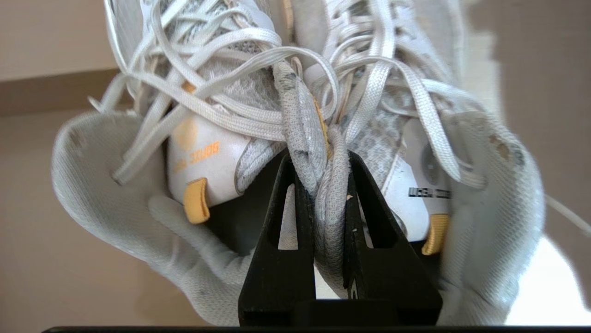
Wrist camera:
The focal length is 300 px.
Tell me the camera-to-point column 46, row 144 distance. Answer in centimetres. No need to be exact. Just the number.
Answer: 33
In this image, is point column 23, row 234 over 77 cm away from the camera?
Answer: No
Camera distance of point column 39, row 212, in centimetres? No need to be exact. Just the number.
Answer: 32
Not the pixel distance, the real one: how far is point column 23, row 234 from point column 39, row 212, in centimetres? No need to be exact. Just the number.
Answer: 3
